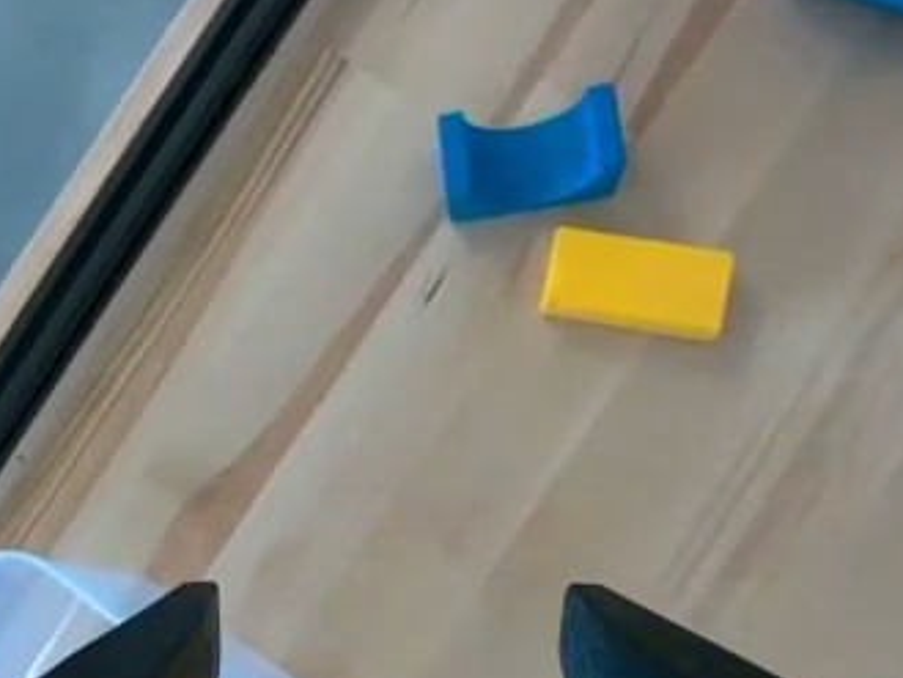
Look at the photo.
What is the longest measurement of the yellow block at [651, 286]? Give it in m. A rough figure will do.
about 0.06 m

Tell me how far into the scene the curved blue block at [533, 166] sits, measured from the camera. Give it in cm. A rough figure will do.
about 32 cm

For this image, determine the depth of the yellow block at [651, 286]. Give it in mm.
about 307 mm

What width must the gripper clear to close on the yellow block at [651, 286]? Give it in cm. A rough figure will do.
about 3 cm

